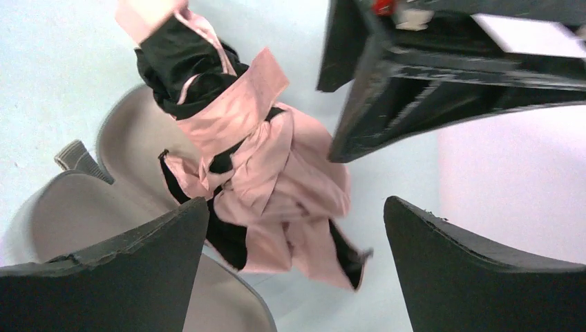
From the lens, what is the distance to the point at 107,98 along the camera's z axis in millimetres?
188

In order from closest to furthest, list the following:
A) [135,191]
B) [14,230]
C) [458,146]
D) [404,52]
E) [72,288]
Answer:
[72,288] < [404,52] < [14,230] < [135,191] < [458,146]

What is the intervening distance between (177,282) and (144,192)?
11.3 cm

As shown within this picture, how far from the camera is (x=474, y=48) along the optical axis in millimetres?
105

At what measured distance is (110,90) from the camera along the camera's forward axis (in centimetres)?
19.0

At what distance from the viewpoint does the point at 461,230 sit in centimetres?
9.8

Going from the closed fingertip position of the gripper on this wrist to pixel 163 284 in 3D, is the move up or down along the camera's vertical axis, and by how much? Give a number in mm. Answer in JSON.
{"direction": "down", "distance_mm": 22}

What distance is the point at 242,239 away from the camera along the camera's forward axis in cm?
19.0

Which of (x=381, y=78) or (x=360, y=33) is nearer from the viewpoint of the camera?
(x=381, y=78)

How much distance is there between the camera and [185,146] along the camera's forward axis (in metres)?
0.22

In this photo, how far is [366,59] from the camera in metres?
0.12

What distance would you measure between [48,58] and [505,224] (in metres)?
0.69

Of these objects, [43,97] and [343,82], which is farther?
[343,82]

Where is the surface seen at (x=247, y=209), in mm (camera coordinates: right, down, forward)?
(-30, 26, 186)

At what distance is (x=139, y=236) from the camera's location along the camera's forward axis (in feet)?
0.30

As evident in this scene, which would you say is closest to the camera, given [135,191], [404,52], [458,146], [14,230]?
[404,52]

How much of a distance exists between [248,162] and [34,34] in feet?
0.45

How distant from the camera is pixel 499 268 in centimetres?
6.5

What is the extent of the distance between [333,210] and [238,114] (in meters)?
0.09

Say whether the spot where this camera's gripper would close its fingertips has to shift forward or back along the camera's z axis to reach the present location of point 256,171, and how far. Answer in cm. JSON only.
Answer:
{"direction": "forward", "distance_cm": 3.2}

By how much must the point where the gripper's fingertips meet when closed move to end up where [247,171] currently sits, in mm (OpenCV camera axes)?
(-28, -14, 32)

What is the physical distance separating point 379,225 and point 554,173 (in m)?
0.35

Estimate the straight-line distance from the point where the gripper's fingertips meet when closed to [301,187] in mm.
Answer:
42

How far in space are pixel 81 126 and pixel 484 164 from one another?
64.0 cm

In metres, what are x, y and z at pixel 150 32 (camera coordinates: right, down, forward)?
(-0.076, -0.070, 0.154)

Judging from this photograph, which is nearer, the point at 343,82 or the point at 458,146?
the point at 343,82

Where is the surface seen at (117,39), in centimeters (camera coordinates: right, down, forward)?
(-11.6, -8.4, 19.3)
